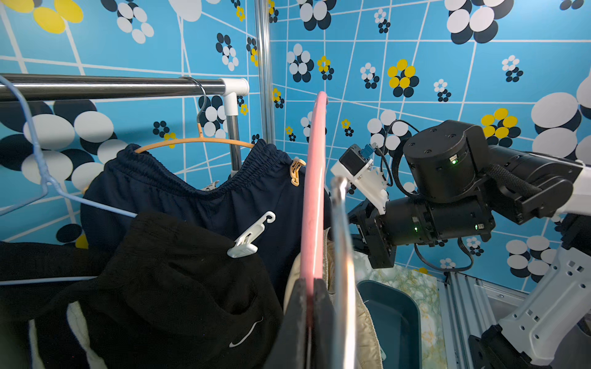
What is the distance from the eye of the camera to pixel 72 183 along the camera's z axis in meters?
0.380

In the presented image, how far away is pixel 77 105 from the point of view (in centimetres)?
37.2

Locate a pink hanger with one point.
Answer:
[313, 192]

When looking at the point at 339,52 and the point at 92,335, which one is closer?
the point at 92,335

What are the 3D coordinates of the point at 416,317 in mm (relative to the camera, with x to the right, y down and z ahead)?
(284, 346, 529)

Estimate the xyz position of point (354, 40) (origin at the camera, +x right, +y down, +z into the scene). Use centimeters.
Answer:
(14.7, -37.5, 62.2)

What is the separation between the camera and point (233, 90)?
0.359 metres

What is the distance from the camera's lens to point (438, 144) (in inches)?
8.14

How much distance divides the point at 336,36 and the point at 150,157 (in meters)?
0.596

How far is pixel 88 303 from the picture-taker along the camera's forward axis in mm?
229

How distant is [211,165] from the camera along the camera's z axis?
25.93 inches

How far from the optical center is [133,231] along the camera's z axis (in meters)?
0.209

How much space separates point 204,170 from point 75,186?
28.1cm

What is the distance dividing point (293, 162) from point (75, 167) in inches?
16.03

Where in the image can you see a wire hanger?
(93, 202)

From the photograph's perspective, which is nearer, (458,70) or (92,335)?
(92,335)

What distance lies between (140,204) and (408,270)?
790 mm

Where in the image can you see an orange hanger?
(218, 140)

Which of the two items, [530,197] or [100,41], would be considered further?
[100,41]

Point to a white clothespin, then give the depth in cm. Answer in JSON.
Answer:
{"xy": [250, 237], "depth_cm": 22.7}

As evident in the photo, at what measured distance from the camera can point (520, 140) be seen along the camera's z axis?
20.85 inches
